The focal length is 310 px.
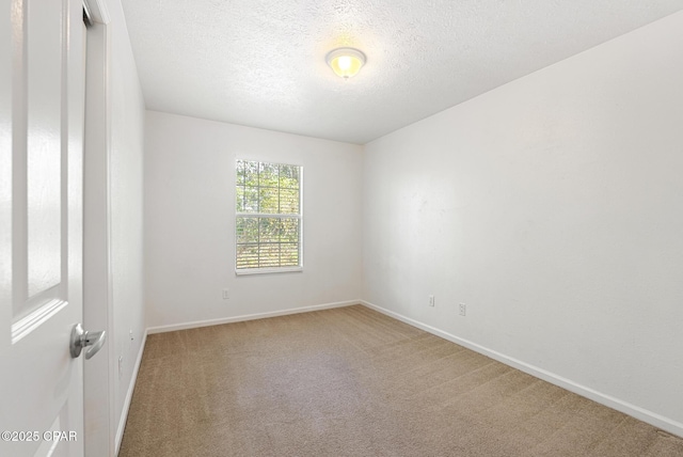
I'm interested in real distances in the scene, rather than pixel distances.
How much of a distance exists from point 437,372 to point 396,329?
110 centimetres

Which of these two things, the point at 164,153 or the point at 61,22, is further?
the point at 164,153

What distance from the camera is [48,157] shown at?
1.89 feet

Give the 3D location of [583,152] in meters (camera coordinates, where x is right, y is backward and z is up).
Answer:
(1.83, -2.33, 0.58)

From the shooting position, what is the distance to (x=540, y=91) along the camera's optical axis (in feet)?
8.50

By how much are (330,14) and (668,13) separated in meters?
2.12

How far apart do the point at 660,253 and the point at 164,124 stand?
183 inches

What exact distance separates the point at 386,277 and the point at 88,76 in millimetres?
3736

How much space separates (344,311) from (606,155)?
3.44 m

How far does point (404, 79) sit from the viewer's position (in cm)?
280

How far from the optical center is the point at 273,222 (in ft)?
14.3

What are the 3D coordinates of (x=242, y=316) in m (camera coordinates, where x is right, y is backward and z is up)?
(-1.30, -4.05, -1.16)

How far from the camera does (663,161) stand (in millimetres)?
1960

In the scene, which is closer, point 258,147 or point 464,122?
point 464,122

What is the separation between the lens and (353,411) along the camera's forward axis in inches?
81.6

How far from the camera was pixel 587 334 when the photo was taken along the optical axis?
2293 millimetres

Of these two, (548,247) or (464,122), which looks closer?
(548,247)

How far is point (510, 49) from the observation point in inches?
91.7

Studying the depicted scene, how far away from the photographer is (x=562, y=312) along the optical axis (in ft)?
7.99

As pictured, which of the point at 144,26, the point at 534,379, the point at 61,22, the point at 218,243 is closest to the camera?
the point at 61,22

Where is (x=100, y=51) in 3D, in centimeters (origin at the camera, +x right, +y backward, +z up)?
(-119, -152, 87)

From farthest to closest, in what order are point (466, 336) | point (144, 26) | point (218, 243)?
point (218, 243) > point (466, 336) > point (144, 26)

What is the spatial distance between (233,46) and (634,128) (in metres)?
2.87
